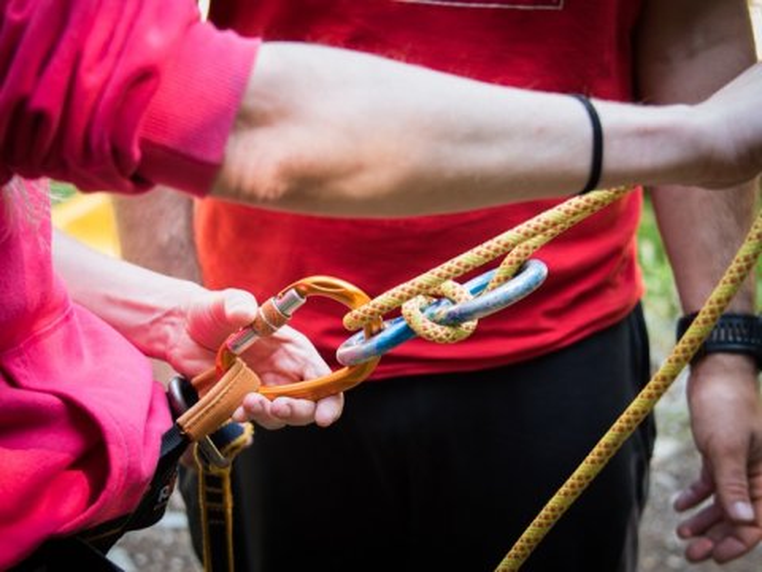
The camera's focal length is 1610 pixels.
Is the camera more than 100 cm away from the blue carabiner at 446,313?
No.
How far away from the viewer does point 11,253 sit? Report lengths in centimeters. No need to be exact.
Estimated at 76 cm.
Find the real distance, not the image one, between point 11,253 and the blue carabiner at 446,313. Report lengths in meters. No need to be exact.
About 0.21 m, straight-line.
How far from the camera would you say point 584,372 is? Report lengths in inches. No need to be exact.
It's about 42 in away.
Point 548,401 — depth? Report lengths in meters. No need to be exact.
About 1.05 m from the camera.
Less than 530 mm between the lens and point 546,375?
No.
